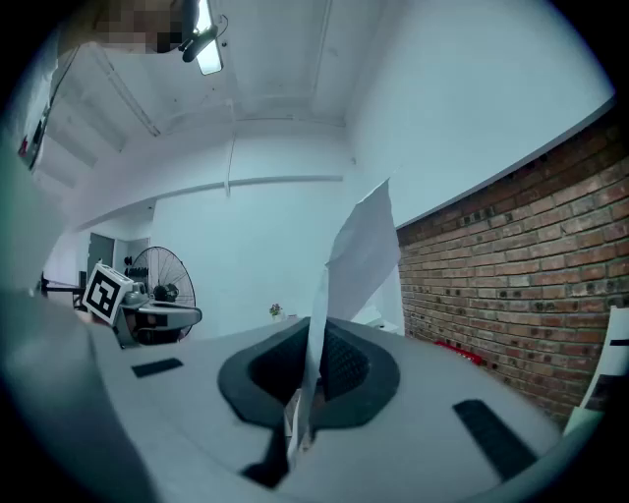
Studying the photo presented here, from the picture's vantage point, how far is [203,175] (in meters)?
1.343

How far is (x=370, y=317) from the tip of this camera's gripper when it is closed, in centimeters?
92.8

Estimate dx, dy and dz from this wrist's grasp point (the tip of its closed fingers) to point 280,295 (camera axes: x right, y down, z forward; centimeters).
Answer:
(-29.9, 38.6, 118.6)

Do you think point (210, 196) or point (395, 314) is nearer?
point (395, 314)

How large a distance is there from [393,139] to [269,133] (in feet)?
4.763

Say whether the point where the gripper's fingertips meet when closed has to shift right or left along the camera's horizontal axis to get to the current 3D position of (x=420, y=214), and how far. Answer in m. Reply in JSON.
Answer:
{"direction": "right", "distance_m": 0.698}

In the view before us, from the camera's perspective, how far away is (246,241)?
1.343 m

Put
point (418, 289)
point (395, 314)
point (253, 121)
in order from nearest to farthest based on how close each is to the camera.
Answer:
point (418, 289) → point (395, 314) → point (253, 121)

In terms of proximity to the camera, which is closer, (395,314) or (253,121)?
(395,314)

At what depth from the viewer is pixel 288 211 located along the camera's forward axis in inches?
57.36

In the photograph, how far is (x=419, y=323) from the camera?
1001mm

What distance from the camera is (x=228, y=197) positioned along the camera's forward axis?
4.579ft

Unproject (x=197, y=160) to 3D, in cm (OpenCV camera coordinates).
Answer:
(-142.1, -104.9, 136.8)

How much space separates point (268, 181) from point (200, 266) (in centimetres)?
111.3

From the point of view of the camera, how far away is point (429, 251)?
92.3 centimetres

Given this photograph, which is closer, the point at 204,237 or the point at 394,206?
the point at 394,206

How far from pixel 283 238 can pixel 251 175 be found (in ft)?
2.528

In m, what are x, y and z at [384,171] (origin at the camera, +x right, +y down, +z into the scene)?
(0.603, -0.648, 1.121)

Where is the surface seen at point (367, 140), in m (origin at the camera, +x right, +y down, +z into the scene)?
(0.544, -1.094, 1.292)

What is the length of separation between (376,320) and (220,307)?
4.309ft

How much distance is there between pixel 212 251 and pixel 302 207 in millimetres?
990

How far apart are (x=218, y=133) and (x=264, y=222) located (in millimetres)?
1488

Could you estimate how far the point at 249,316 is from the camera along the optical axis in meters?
1.212

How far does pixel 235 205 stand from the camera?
139.2 cm

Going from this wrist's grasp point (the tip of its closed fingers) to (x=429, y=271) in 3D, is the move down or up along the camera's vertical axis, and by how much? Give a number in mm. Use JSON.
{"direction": "down", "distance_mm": 129}

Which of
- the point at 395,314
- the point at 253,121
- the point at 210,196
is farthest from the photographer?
the point at 253,121

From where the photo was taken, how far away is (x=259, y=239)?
136.5cm
